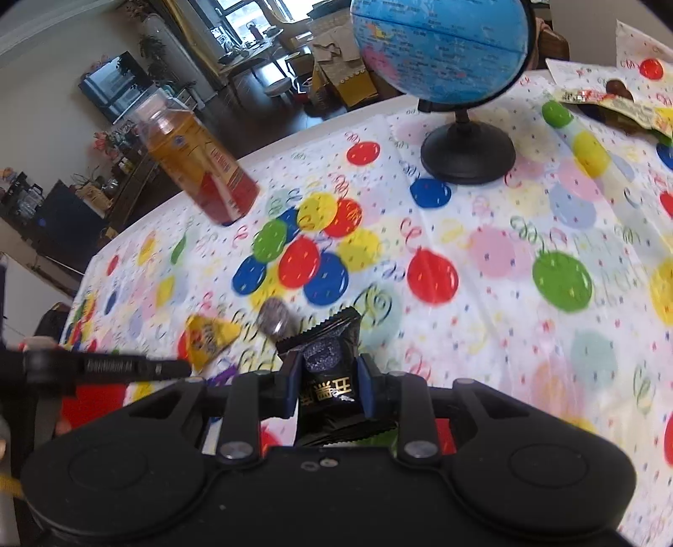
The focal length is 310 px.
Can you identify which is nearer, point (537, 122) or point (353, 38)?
point (537, 122)

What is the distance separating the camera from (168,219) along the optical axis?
46.7 centimetres

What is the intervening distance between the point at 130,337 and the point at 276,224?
252 mm

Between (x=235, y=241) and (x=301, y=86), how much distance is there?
247.1 cm

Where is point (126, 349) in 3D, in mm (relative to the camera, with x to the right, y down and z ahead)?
(-271, 83, 346)

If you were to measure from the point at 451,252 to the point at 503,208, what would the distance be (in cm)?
6.3

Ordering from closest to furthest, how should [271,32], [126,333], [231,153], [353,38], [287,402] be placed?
[287,402] → [126,333] → [353,38] → [231,153] → [271,32]

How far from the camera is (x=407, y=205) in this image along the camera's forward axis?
26.8cm

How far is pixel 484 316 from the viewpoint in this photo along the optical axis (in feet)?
0.632

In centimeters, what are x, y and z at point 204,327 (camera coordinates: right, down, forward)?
(-12.1, 3.9, 28.3)

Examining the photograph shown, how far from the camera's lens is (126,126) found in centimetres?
261.8

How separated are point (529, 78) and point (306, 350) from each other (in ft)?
1.347

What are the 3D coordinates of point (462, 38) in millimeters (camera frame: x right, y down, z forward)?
(78, -147, 130)

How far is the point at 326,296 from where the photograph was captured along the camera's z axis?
10.09 inches

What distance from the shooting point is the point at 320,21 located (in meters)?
1.736

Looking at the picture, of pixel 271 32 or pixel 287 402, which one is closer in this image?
pixel 287 402

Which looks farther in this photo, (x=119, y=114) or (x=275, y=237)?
(x=119, y=114)

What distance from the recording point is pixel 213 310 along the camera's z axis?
30.5cm

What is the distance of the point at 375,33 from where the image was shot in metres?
0.155

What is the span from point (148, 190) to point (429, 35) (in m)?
3.244

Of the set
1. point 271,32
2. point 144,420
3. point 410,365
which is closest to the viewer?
point 144,420

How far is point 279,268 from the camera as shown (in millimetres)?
295

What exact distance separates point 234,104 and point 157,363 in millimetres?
3799
